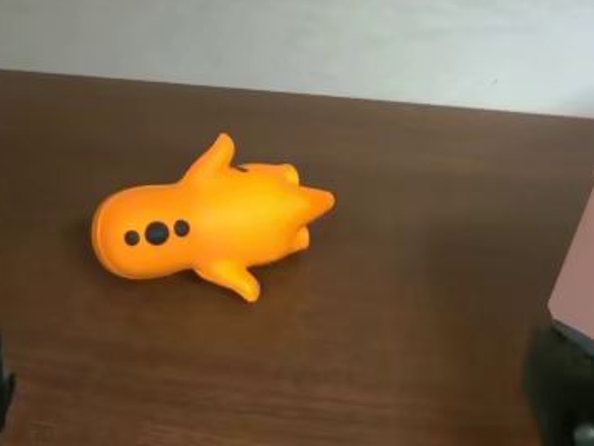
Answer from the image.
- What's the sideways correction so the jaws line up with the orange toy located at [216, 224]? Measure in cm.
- Left 3.3cm.
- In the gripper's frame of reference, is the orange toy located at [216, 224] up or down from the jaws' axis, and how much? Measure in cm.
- Down 10.4cm.
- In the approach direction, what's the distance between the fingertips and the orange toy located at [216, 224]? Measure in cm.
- ~20.2cm.
